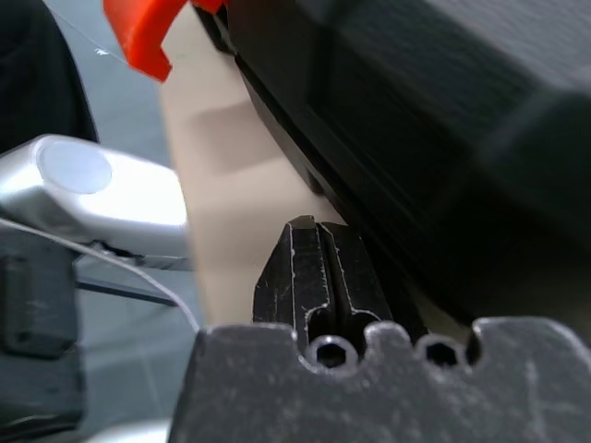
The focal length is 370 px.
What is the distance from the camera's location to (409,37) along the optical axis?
0.216ft

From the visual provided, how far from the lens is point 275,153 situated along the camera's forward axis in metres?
0.126

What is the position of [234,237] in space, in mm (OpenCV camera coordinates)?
(-18, 6, 111)

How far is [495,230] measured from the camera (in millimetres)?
63

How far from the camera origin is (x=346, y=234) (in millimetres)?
79

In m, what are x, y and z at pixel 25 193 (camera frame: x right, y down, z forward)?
(-0.197, -0.018, 0.264)

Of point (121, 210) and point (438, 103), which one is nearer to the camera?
point (438, 103)

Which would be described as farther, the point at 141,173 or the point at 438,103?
the point at 141,173

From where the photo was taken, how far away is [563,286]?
2.40 inches

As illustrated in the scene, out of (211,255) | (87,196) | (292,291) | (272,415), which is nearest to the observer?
(272,415)

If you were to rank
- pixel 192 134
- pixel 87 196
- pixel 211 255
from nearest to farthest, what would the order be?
1. pixel 211 255
2. pixel 192 134
3. pixel 87 196

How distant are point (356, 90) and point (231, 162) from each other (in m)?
0.065

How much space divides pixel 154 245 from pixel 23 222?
10.3cm

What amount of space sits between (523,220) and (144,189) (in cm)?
31.5

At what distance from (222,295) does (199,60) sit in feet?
0.344

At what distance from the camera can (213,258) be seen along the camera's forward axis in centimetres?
10.7

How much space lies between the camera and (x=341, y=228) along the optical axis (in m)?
0.082

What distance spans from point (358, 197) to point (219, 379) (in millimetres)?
45

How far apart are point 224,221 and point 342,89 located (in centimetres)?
5.8

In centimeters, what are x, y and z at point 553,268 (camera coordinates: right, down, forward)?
(4.3, 0.8, 6.0)

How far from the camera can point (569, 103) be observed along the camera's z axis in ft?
0.176

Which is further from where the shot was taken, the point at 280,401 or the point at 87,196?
the point at 87,196

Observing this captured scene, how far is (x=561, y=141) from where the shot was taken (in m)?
0.054
